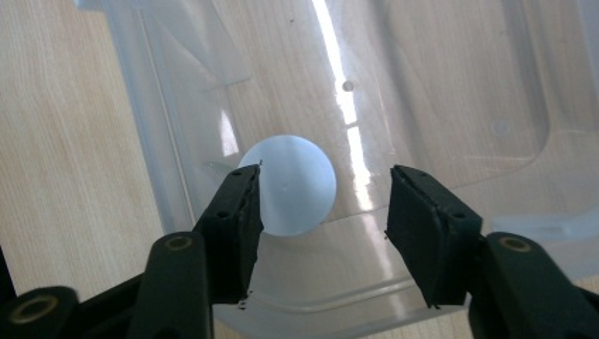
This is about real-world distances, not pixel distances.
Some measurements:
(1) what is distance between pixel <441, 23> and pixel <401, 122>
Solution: 6.1 cm.
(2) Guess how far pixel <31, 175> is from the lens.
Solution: 17.6 cm.
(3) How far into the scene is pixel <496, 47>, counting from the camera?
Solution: 17.5 cm.
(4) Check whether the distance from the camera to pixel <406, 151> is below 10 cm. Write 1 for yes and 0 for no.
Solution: 0
